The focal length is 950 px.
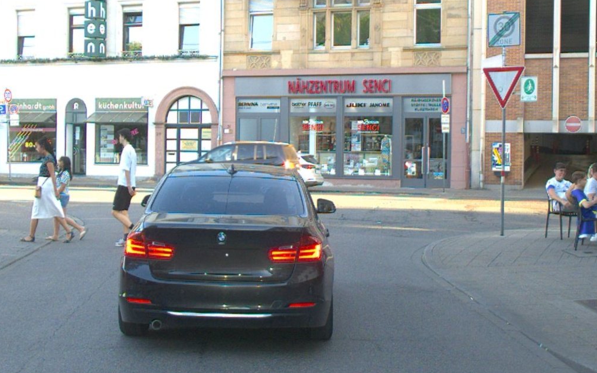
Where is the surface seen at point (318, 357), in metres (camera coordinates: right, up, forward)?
(0.15, -1.23, 7.25)

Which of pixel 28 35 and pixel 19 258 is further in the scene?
pixel 28 35

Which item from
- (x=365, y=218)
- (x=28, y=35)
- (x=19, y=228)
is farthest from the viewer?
(x=28, y=35)

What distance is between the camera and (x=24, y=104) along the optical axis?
44.4 metres

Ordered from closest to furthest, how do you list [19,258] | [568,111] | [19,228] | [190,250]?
[190,250] → [19,258] → [19,228] → [568,111]

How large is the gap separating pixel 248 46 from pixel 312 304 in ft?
113

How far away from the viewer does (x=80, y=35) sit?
44.1 m

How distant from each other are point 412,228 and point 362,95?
792 inches

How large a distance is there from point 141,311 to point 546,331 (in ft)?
12.7

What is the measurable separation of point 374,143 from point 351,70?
13.8 feet

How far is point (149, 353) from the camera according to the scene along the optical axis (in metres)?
7.34

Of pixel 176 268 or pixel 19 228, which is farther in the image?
pixel 19 228

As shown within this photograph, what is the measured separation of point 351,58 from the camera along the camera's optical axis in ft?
128

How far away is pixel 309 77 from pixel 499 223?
2012 cm

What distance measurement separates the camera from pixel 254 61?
40548mm

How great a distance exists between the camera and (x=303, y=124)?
42.8 m

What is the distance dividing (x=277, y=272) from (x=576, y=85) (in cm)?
3142

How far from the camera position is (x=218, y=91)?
41096 millimetres

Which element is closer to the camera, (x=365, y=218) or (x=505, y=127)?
(x=365, y=218)

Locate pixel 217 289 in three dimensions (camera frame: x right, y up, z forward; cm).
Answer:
(-60, -73, 708)

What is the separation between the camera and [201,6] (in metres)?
41.3

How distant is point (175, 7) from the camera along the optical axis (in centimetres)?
4174

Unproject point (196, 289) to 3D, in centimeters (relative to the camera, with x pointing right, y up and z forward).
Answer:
(-75, -72, 704)
